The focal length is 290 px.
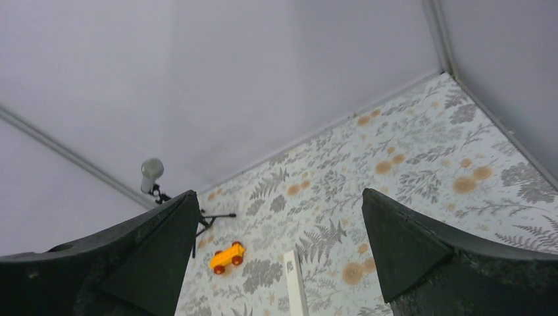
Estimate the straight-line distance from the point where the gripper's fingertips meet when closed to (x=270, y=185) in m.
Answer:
0.764

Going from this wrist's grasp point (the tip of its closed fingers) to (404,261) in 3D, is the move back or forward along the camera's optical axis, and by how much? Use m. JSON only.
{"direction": "back", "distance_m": 0.050}

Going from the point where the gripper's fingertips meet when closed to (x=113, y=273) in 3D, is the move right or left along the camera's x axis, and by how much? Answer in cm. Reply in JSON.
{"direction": "left", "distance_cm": 4.4}

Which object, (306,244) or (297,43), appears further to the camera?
(297,43)

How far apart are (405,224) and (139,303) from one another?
0.091 metres

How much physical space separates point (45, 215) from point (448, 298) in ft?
3.722

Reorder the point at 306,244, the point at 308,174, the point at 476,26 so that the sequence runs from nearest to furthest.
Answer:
1. the point at 476,26
2. the point at 306,244
3. the point at 308,174

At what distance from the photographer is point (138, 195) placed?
116.8 cm

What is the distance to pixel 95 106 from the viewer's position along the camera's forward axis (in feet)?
2.910

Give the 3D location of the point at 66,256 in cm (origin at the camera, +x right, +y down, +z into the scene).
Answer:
(-4.9, 2.2, 6.5)

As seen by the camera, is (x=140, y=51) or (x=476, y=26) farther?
(x=140, y=51)

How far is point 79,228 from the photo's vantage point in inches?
37.44

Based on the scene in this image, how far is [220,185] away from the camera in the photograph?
108.3cm

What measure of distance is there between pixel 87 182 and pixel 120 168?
120 millimetres

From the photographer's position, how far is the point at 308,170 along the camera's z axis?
848 millimetres

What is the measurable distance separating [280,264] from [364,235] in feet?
0.711

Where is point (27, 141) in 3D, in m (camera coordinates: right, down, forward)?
(-0.830, -0.063, 0.918)

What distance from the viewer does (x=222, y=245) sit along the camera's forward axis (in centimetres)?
86.1

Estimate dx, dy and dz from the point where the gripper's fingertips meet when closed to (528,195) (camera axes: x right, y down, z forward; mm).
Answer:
(421, 41, 331)

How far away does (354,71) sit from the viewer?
81.3 cm

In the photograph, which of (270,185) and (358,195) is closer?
(358,195)

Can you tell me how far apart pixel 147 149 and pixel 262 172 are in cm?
42.5

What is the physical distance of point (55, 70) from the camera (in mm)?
802

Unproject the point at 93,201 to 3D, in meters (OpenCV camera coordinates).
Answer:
(-0.685, 0.148, 1.028)

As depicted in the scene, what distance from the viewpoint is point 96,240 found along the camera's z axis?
84 mm

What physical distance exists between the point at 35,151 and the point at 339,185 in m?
0.986

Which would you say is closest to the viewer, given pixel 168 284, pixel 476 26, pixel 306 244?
pixel 168 284
